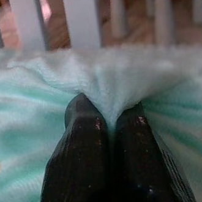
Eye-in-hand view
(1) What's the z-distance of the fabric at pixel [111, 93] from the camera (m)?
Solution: I'd say 0.085 meters.
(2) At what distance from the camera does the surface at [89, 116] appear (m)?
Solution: Maybe 0.075 meters.
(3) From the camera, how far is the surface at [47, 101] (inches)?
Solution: Somewhere near 4.4 inches.
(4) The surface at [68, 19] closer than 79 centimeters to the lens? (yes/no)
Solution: Yes.
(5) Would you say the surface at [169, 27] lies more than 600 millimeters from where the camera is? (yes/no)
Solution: Yes.
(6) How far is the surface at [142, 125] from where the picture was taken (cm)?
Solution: Roughly 7.4 centimeters from the viewpoint.
